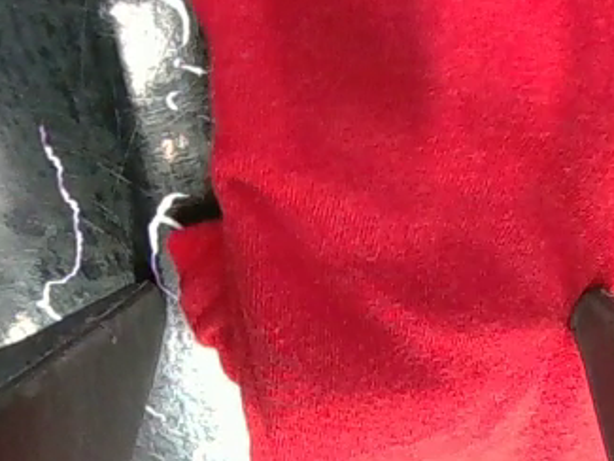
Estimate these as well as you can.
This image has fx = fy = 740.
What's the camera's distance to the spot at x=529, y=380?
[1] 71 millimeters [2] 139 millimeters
2
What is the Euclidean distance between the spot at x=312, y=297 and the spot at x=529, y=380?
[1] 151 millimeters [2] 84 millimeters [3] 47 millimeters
3
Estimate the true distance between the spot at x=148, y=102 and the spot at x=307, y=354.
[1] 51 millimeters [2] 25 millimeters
1
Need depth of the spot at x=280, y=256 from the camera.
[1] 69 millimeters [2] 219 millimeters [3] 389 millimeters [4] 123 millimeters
4
